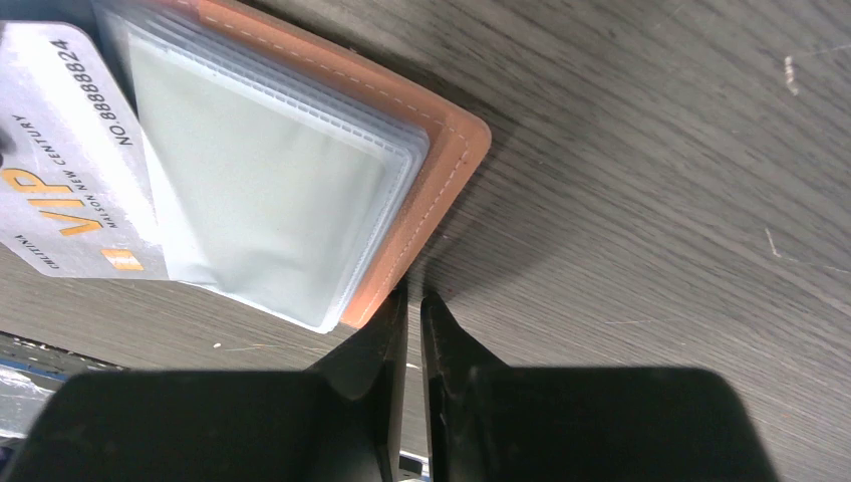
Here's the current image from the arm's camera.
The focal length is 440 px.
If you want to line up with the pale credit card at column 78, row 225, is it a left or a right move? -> left
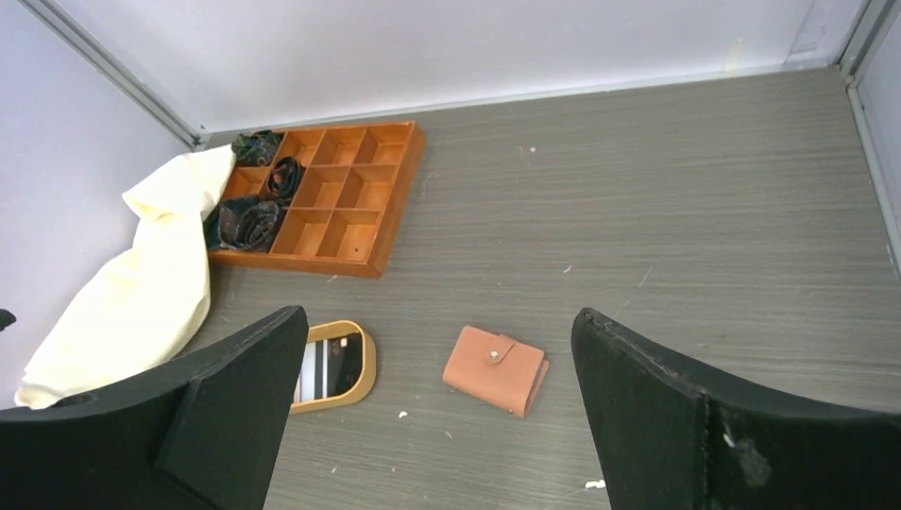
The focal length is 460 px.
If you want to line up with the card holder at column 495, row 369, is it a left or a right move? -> right
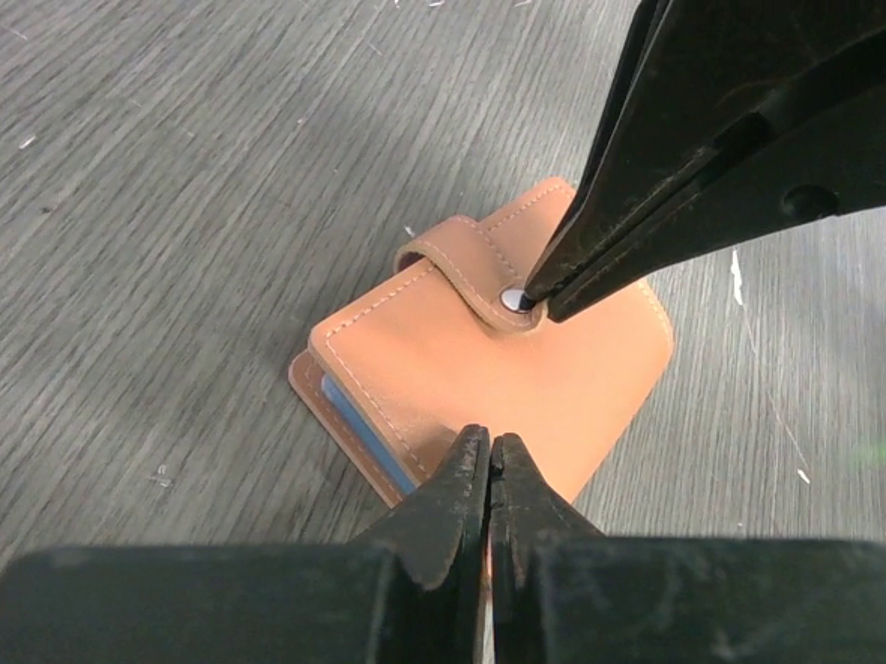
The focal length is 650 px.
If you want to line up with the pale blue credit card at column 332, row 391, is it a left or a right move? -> left
